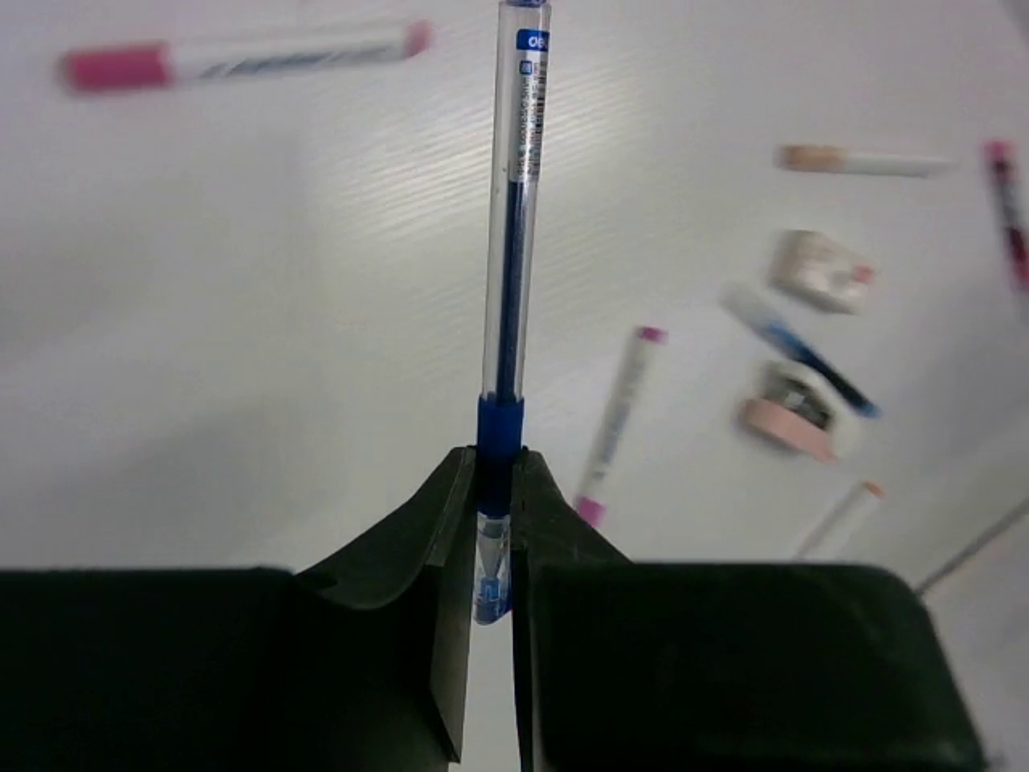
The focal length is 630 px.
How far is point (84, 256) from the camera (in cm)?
22.1
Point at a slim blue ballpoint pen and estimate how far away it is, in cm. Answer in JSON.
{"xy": [523, 39], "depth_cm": 10.8}
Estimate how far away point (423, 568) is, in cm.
7.8
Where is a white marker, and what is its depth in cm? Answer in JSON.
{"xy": [163, 63], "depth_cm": 21.7}
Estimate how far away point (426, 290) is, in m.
0.272
